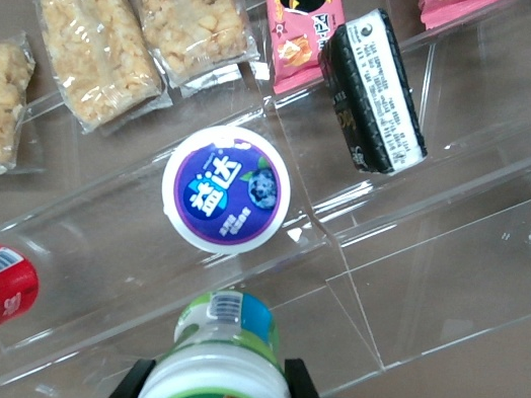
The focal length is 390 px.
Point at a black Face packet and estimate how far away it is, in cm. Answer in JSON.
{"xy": [361, 64], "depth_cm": 18.2}
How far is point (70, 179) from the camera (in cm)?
33.0
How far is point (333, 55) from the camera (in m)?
0.190
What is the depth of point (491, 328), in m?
0.356
